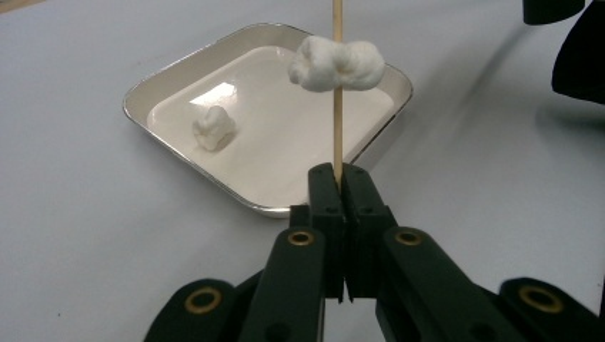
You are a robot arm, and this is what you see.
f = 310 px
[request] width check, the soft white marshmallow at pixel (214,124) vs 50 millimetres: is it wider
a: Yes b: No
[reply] b
